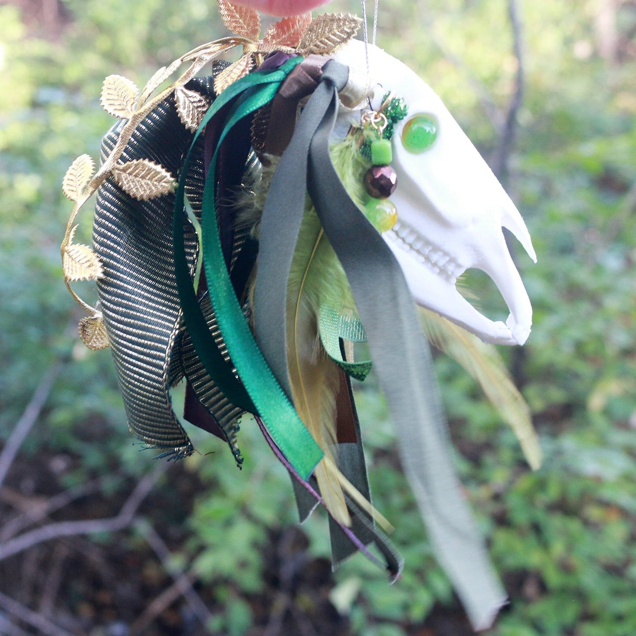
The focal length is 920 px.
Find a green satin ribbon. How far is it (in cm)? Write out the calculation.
Pixel: (227, 302)
Opposite edges: (217, 98), (303, 477)
Apparent size = sqrt((303 - 217)**2 + (477 - 98)**2) = 389 px
True size ~ 9.4 cm
Depth = focal length * true size / apparent size = 920 * 9.4 / 389 = 22.2 cm
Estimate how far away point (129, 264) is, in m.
0.237
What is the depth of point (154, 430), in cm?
24.3
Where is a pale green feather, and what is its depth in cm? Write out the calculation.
Pixel: (487, 378)
Opposite edges: (420, 308), (540, 465)
Apparent size = sqrt((540 - 420)**2 + (465 - 308)**2) = 198 px
True size ~ 5.7 cm
Depth = focal length * true size / apparent size = 920 * 5.7 / 198 = 26.5 cm
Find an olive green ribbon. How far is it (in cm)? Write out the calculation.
Pixel: (380, 331)
Opposite edges: (296, 125), (487, 625)
Apparent size = sqrt((487 - 296)**2 + (625 - 125)**2) = 535 px
True size ~ 12.0 cm
Depth = focal length * true size / apparent size = 920 * 12.0 / 535 = 20.6 cm
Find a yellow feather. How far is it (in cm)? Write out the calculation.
Pixel: (314, 357)
Opposite edges: (307, 210), (338, 520)
Apparent size = sqrt((338 - 307)**2 + (520 - 210)**2) = 312 px
True size ~ 8.1 cm
Depth = focal length * true size / apparent size = 920 * 8.1 / 312 = 23.9 cm
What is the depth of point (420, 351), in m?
0.203
